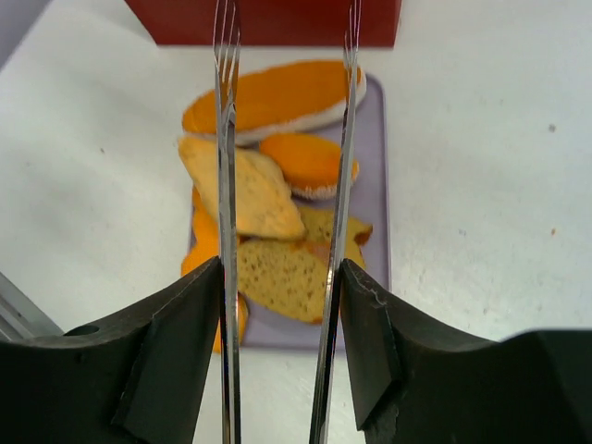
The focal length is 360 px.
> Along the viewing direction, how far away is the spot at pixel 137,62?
Its depth is about 49.9cm.
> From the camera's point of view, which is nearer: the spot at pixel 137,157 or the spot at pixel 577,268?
The spot at pixel 577,268.
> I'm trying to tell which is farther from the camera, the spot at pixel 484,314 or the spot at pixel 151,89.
The spot at pixel 151,89, I'd say.
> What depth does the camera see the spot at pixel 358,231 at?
It's 35.6cm away.
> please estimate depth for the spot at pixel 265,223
Looks like 33.3cm.
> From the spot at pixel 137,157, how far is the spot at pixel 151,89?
Approximately 9.8cm.
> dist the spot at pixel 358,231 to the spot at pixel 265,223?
9.3cm or so.
